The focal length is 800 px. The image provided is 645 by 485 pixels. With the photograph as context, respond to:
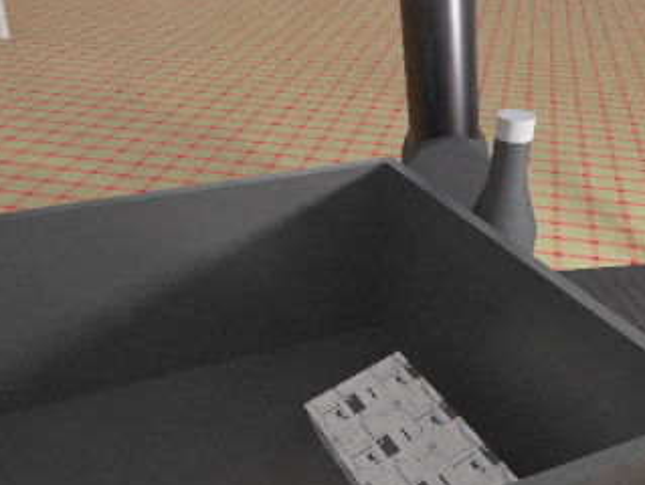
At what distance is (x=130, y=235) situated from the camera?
636 mm

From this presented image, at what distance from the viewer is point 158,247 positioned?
65.0 centimetres

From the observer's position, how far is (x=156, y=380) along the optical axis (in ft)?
2.283

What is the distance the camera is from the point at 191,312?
2.254ft

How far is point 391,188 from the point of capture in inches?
27.79

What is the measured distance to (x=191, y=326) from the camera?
693 millimetres

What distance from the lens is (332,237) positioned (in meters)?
0.715

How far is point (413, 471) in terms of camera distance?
52.6 centimetres

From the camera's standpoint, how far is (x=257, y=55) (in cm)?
172.0
